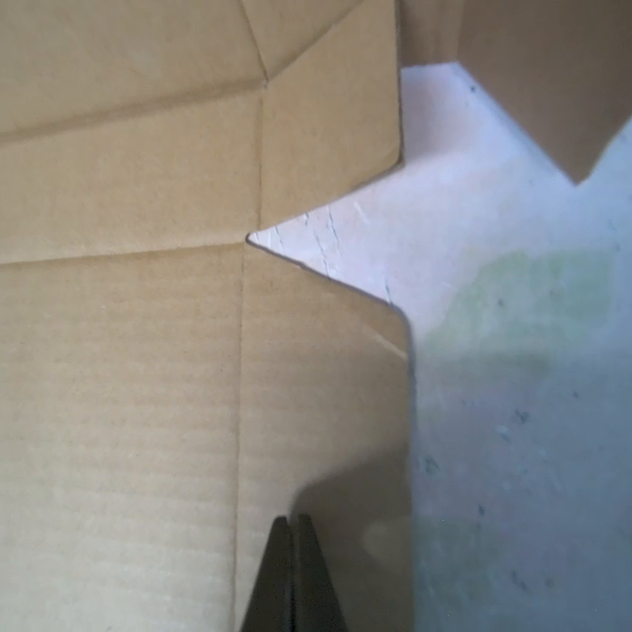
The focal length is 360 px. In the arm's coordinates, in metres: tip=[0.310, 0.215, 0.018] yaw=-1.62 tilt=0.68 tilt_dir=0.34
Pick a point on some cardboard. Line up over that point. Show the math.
Cardboard: at (70, 387)
Going straight down, the gripper lands at: (290, 527)
Error right in the image ≈ -0.077 m
Error up in the image ≈ 0.036 m
Image right, in the arm's axes = (cos(yaw), sin(yaw)) = (cos(-1.62), sin(-1.62)) = (-0.049, -0.999)
Image up, in the arm's axes = (-sin(yaw), cos(yaw)) = (0.999, -0.049)
Move = error right × image right + error up × image up = -0.077 × (-0.049, -0.999) + 0.036 × (0.999, -0.049) = (0.040, 0.075) m
New position = tip + move = (0.310, 0.215) + (0.040, 0.075) = (0.350, 0.290) m
Distance to move = √(0.040² + 0.075²) = 0.085 m
Already lined up (within 0.02 m)? 0.085 ≥ 0.02, so no
